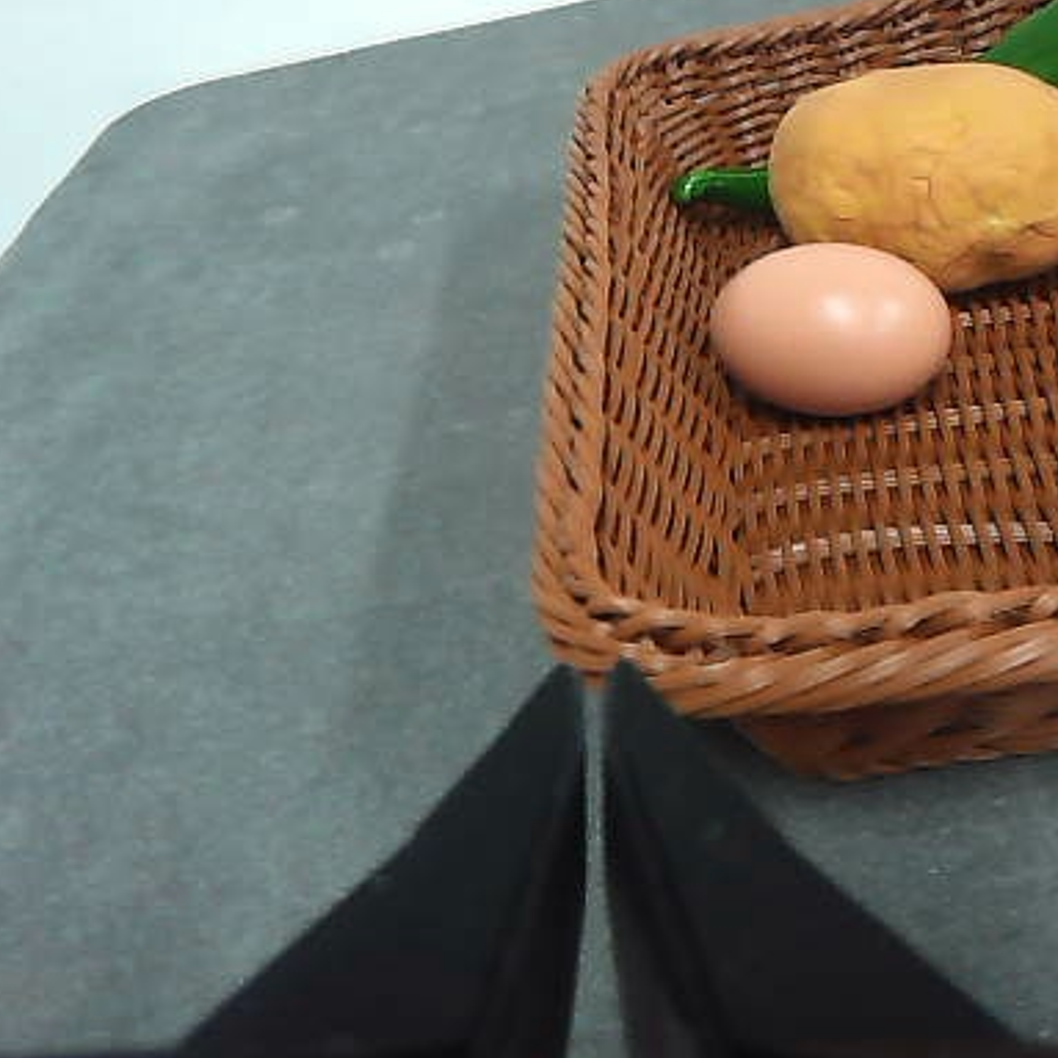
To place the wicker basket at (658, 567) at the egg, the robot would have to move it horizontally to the right in the image.
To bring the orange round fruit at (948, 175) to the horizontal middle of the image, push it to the left.
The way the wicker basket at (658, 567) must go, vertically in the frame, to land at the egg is up.
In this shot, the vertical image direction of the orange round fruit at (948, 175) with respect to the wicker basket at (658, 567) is up.
